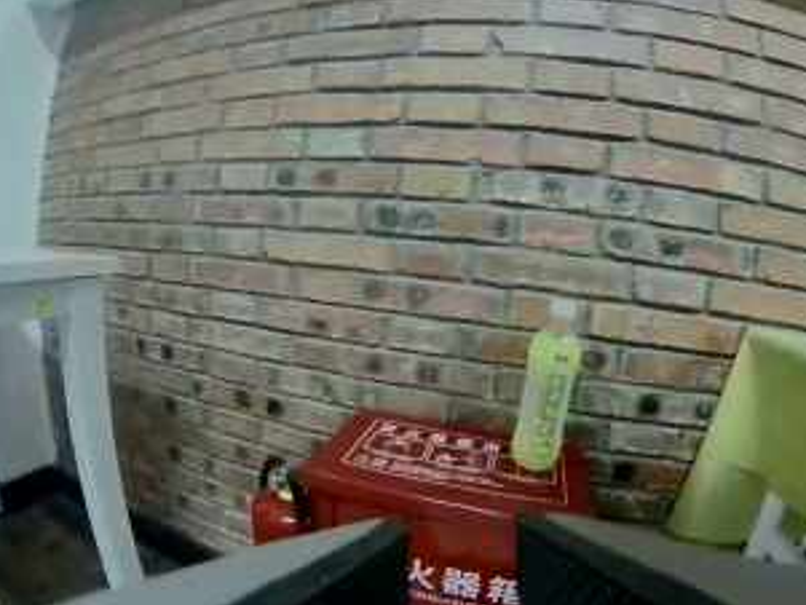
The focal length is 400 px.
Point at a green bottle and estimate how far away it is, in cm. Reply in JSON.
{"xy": [555, 354], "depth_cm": 46.4}
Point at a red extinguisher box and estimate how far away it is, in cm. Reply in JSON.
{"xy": [459, 491], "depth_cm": 44.8}
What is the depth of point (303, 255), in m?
0.641
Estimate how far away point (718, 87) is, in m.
0.479
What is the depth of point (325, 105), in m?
0.601
